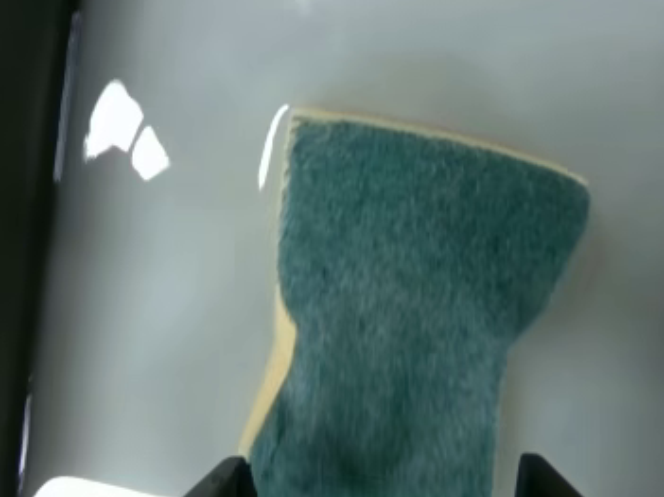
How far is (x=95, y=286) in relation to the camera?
13.9cm

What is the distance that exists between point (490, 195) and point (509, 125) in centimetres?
3.3

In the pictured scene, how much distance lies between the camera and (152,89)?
0.13 metres

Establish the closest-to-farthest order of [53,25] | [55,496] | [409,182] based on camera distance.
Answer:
[409,182]
[53,25]
[55,496]

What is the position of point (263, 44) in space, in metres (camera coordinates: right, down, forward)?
(-0.014, -0.042, 0.131)

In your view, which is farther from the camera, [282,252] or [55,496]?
[55,496]

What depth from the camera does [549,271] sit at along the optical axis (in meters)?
0.11

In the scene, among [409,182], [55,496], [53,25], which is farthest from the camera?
[55,496]

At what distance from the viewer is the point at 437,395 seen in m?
0.11

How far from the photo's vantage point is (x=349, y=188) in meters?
0.11

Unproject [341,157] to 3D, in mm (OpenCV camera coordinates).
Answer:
(2, -15, 106)

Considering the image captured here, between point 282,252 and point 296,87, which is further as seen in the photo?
point 296,87

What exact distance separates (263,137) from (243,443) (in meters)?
0.07

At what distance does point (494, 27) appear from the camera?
0.421 ft

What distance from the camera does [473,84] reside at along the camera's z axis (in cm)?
13.0

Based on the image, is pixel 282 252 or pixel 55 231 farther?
pixel 55 231

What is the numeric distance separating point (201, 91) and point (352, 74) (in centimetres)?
3.2

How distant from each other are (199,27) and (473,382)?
0.09 metres

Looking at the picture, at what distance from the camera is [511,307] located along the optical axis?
0.357 ft

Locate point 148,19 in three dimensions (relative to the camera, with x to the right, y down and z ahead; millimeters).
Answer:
(-37, -47, 131)

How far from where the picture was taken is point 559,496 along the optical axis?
0.242 ft

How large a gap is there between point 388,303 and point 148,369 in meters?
0.06

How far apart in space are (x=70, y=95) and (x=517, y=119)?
94 mm
